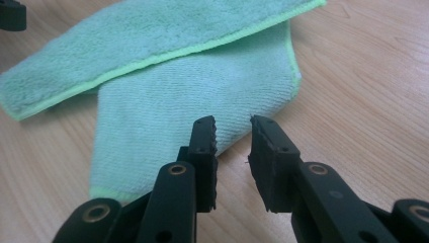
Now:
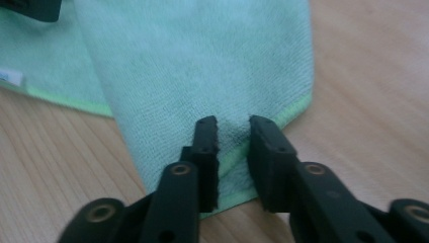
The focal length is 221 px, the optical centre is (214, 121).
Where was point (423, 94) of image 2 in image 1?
[387, 77]
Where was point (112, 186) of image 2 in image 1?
[144, 147]
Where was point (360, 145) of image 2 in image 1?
[340, 113]
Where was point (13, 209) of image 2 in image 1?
[61, 166]
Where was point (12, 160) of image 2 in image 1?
[57, 130]
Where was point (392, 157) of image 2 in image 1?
[364, 121]
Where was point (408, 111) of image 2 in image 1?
[376, 89]
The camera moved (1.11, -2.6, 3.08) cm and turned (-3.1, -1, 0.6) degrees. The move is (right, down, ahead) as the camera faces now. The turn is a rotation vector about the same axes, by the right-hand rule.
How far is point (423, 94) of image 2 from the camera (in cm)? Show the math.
In image 1: (387, 77)
Lens distortion: small
With the camera's turn undone = (387, 77) rotated by (3.1, 1, -0.6) degrees = (395, 62)
Shift in y = 62 − 94 = -32 px
Pixels from centre = 62 − 121 = -59 px
Depth = (focal length × move down − pixels from centre × move ahead) / shift = (221 × (-2.6) − (-59) × 3.08) / (-32) = (-574.6 − (-181.72)) / (-32) = -392.88 / (-32) = 12.3 cm
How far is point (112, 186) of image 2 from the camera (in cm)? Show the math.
In image 1: (144, 147)
Lens distortion: small
With the camera's turn undone = (144, 147) rotated by (3.1, 1, -0.6) degrees = (149, 136)
Shift in y = 136 − 186 = -50 px
Pixels from centre = 136 − 121 = 15 px
Depth = (focal length × move down − pixels from centre × move ahead) / shift = (221 × (-2.6) − 15 × 3.08) / (-50) = (-574.6 − 46.2) / (-50) = -620.8 / (-50) = 12.4 cm
